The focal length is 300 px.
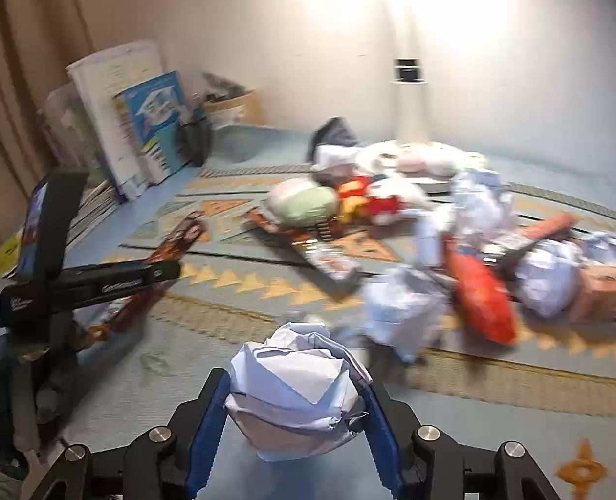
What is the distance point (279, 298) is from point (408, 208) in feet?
0.428

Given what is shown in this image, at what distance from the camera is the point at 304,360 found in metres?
0.103

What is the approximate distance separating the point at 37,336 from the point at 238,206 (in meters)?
0.274

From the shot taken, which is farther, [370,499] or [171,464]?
[370,499]

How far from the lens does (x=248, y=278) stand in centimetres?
24.9

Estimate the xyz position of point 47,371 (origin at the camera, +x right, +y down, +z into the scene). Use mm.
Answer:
(-186, 78, 141)

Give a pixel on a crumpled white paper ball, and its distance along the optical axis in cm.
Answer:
[295,392], 9.4 cm

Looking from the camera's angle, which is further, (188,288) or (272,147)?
(272,147)

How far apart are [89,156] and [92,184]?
64 millimetres

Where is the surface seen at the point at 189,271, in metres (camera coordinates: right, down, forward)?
(-0.113, 0.019, 0.274)

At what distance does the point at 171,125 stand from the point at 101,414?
1.772 ft

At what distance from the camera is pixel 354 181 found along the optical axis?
29.4 centimetres

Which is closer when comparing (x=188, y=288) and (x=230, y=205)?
(x=188, y=288)

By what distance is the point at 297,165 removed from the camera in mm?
435

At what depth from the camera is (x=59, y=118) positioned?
0.393 m

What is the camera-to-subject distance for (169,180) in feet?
1.762

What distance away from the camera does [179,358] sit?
192mm

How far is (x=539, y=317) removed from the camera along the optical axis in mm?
165
